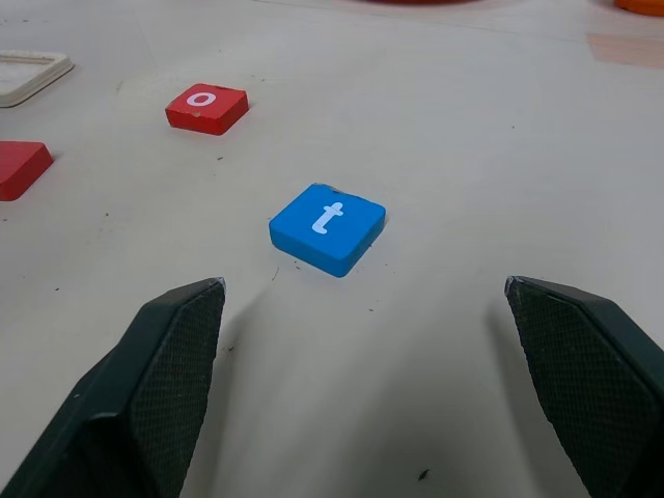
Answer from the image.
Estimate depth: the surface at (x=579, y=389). Roughly 73 millimetres
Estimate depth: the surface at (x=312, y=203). Roughly 143 millimetres
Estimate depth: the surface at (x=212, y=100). Roughly 204 millimetres
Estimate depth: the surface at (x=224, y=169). Roughly 178 millimetres
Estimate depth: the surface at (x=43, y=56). Roughly 258 millimetres
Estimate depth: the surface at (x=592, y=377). Roughly 69 millimetres
